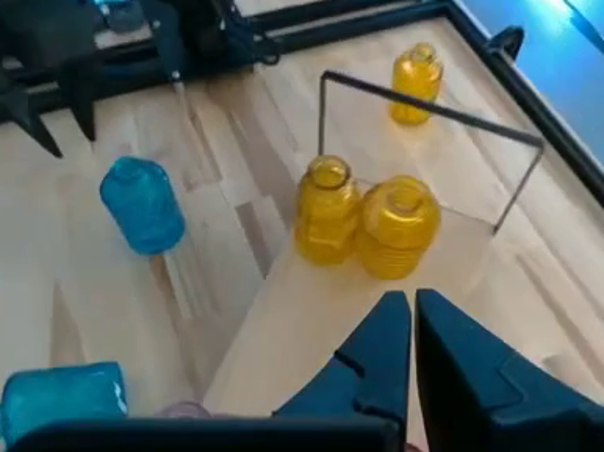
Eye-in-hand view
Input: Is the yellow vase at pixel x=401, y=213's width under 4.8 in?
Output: Yes.
